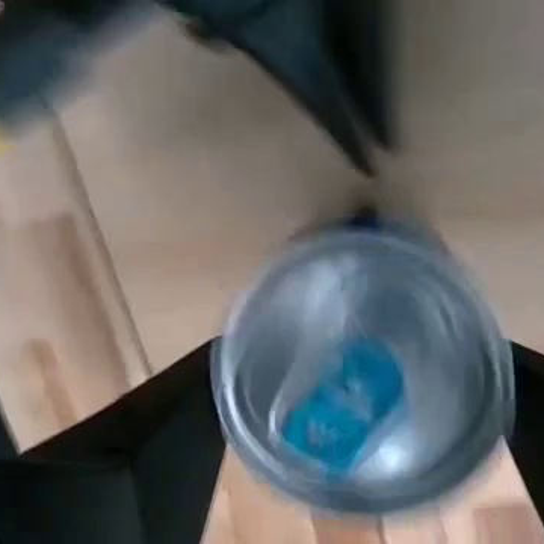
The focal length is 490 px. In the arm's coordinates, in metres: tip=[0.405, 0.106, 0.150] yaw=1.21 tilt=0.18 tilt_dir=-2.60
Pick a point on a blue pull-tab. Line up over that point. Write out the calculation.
Blue pull-tab: pixel (330, 423)
Going straight down, the gripper lands at: (375, 354)
Offset right in the picture ~ -0.006 m
Offset up in the picture ~ 0.000 m
Picture right, in the arm's axes = (cos(yaw), sin(yaw)) = (cos(1.21), sin(1.21)) = (0.353, 0.936)
Picture up, in the arm's axes = (-sin(yaw), cos(yaw)) = (-0.936, 0.353)
Move = offset right * picture right + offset up * picture up = -0.006 * (0.353, 0.936) + 0.000 * (-0.936, 0.353) = (-0.002, -0.006) m
Target = tip + move = (0.405, 0.106) + (-0.002, -0.006) = (0.403, 0.100) m
Length of the move = sqrt((-0.002)**2 + (-0.006)**2) = 0.006 m
Lined up already (within 0.02 m)? 0.006 < 0.02, so yes
